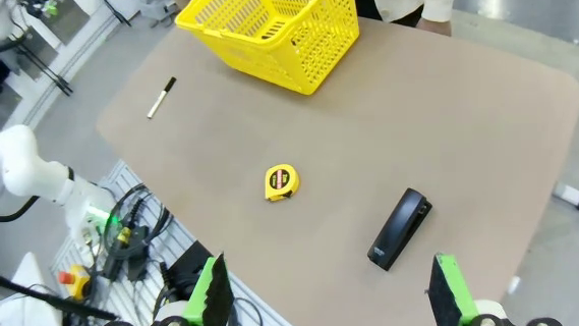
**Question:** What's the span of the long black stapler along its longest direction in cm? A rough figure will do.
**Answer:** 11 cm.

**Question:** How far away does the black cap sit from the point where this was shot in cm? A rough figure will do.
**Answer:** 95 cm.

**Question:** In this picture, how far from the camera is the yellow basket in cm? A rough figure will do.
**Answer:** 91 cm.

**Question:** Tell me how far it is between the yellow tape measure at column 280, row 182 and the long black stapler at column 399, row 228. Answer in cm. A rough figure will do.
**Answer:** 23 cm.

